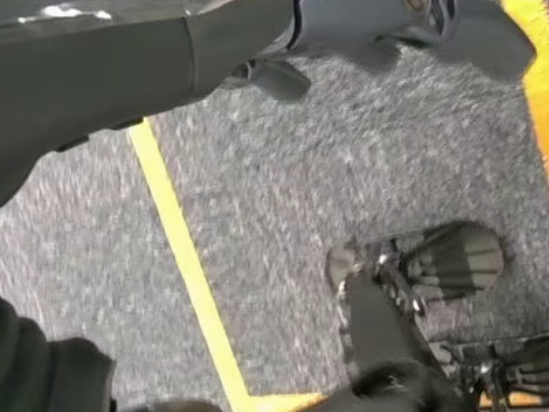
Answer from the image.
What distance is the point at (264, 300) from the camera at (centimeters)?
The point at (264, 300) lies at roughly 63.9 centimeters from the camera.

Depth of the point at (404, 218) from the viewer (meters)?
Seen from the camera, the point at (404, 218) lies at a depth of 0.536 meters.

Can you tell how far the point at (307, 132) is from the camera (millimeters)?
The point at (307, 132) appears at a camera distance of 557 millimeters.

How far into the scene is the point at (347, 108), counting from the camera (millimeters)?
From where the picture was taken, the point at (347, 108) is about 532 millimeters away.

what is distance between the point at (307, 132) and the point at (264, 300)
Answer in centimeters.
distance from the point at (307, 132) to the point at (264, 300) is roughly 19.1 centimeters

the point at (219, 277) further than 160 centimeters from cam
Nope

